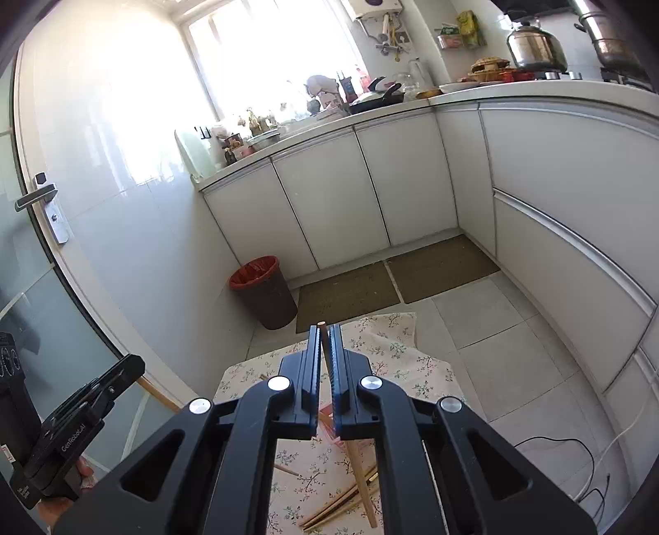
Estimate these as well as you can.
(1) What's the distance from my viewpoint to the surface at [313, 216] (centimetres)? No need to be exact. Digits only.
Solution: 119
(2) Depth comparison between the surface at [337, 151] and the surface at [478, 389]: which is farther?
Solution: surface at [337, 151]
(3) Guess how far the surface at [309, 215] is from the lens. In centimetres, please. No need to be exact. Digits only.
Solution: 119
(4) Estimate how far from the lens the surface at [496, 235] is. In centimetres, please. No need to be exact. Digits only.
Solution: 83
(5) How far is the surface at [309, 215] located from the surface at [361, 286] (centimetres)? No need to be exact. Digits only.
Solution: 42
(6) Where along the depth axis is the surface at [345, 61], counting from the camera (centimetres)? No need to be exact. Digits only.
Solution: 125
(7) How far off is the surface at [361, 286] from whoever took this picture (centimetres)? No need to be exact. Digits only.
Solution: 125
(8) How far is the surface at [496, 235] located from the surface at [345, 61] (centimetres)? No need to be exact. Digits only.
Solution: 143
